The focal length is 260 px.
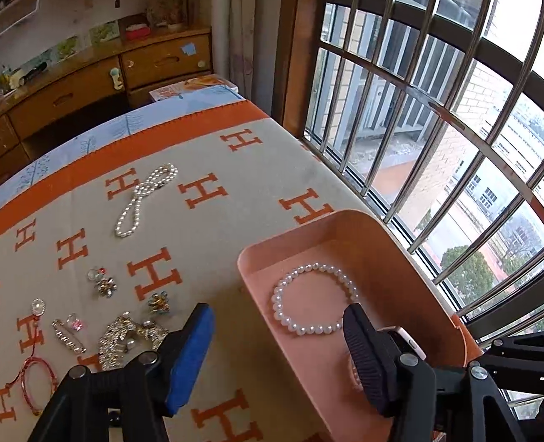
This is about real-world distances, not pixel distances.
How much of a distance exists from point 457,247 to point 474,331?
251 mm

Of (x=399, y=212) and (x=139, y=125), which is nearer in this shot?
(x=139, y=125)

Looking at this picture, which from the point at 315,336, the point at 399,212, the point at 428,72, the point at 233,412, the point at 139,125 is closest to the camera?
the point at 233,412

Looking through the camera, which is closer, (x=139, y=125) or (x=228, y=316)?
(x=228, y=316)

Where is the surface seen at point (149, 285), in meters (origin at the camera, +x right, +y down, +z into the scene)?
(-0.113, 0.057, 0.212)

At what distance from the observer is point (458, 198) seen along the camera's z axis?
1.516ft

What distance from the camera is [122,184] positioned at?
0.951 feet

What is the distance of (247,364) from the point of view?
0.580 ft

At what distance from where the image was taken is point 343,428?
14.3cm

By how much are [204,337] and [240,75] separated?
1040 millimetres

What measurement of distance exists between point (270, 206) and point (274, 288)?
97 mm

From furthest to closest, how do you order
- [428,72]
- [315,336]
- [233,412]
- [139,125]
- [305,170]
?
[428,72], [139,125], [305,170], [315,336], [233,412]

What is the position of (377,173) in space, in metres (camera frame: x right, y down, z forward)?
(0.311, -0.145, 0.710)

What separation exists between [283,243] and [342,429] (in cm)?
16.2

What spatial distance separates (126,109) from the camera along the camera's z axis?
32.09 inches

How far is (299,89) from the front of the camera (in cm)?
80.8

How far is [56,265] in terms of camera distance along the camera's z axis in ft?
0.696

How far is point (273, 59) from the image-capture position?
77.1 centimetres

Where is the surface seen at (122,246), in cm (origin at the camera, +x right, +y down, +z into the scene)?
(-15.7, 2.4, 23.5)

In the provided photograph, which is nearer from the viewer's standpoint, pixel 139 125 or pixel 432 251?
pixel 139 125

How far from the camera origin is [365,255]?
0.775 feet

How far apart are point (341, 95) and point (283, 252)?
692 mm

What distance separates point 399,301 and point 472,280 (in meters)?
0.479
